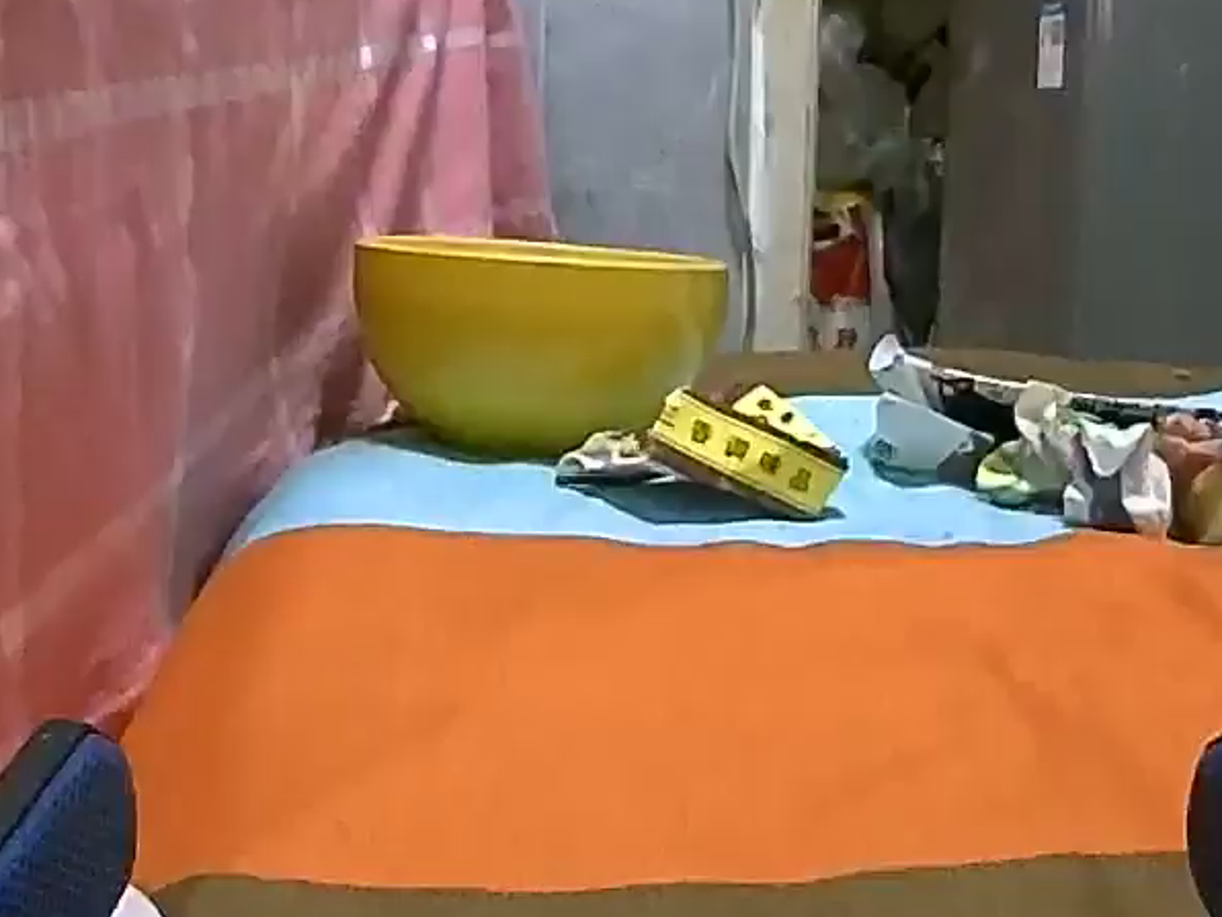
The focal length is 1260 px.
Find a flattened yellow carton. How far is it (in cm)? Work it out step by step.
Position in the image: (747, 452)
Edge pixels: (665, 400), (840, 485)
Span in pixels = √((840 - 665)² + (485 - 400)²) = 195 px
True span ≈ 5.9 cm
Depth = focal length · true span / span in pixels = 1260 · 5.9 / 195 = 38.1 cm
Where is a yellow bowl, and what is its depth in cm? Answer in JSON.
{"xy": [542, 335], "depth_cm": 40.7}
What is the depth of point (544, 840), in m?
0.212
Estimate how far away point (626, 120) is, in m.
0.921
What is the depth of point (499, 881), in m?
0.201
